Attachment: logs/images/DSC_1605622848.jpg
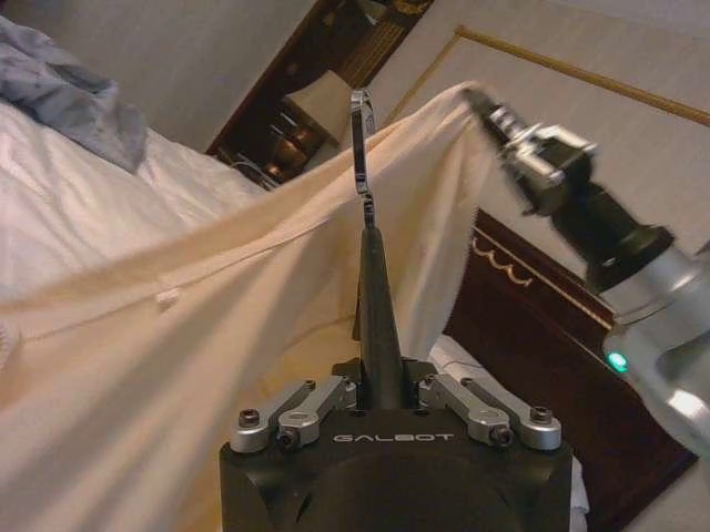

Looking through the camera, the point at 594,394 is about 5.2 ft away.
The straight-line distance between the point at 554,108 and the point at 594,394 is 4.4 ft.
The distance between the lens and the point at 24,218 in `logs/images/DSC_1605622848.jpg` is 1.8 ft.
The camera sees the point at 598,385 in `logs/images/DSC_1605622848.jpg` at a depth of 5.2 ft.
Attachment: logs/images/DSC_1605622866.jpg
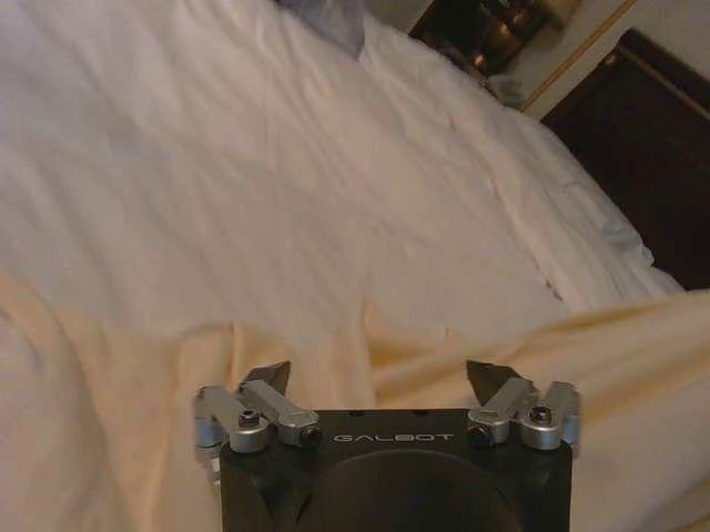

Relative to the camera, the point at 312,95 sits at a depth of 2.3 ft.
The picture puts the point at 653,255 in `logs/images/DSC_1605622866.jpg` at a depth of 5.6 ft.
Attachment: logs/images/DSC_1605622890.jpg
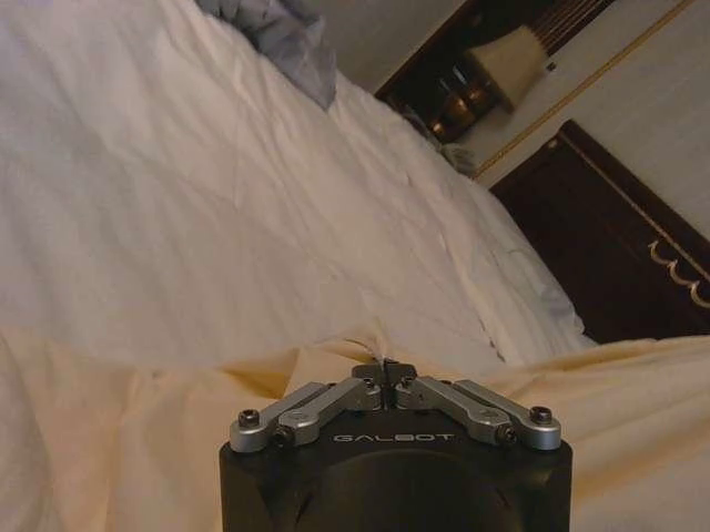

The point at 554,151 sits 7.3 ft from the camera.
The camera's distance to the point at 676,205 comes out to 5.9 ft.
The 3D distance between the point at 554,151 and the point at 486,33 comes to 5.2 ft.
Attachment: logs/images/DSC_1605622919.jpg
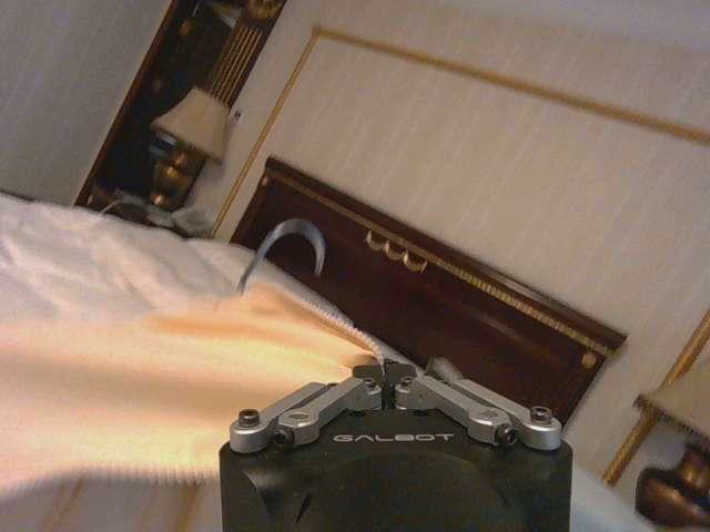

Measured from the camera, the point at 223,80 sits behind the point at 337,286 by 2.3 ft.
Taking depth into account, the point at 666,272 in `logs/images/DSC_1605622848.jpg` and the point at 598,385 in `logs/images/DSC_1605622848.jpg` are 5.0 ft apart.
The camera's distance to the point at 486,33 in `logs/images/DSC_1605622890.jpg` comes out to 10.8 ft.
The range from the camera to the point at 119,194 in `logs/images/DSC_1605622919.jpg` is 7.8 ft.
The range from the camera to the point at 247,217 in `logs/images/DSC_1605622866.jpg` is 1.4 ft.
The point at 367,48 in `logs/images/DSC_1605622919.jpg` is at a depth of 7.9 ft.
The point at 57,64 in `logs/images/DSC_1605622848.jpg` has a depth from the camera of 3.2 ft.
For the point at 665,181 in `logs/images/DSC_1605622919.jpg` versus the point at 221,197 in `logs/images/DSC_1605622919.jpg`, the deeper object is the point at 221,197 in `logs/images/DSC_1605622919.jpg`.
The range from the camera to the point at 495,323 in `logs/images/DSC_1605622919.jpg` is 5.9 ft.
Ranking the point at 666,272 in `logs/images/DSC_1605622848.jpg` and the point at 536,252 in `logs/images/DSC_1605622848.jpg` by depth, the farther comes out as the point at 536,252 in `logs/images/DSC_1605622848.jpg`.
